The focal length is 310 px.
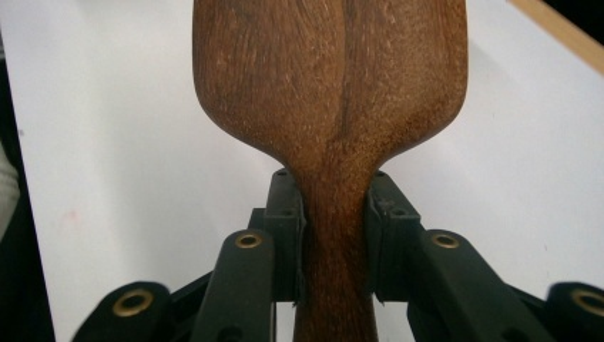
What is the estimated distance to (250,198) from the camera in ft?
0.653

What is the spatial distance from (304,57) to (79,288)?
0.552 feet

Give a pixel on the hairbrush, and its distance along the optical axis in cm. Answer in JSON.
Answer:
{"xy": [335, 235], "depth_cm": 8.2}

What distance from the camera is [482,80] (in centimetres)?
29.1

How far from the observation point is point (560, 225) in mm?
218

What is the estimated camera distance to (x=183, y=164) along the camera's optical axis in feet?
0.673

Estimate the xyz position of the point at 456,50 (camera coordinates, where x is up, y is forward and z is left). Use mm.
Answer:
(34, 88, -44)

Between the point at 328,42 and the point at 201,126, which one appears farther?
the point at 201,126

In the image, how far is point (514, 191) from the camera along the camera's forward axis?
228 mm

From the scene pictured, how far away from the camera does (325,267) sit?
81 mm

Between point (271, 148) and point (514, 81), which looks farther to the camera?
point (514, 81)

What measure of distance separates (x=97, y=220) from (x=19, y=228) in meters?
0.043

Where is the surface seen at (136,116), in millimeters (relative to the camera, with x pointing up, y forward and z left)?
(39, 220, 118)

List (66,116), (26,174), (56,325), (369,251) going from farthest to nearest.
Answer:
(66,116) → (26,174) → (56,325) → (369,251)

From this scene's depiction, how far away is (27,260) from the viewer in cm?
17.0

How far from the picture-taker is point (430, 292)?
0.198 ft

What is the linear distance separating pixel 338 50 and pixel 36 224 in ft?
0.640
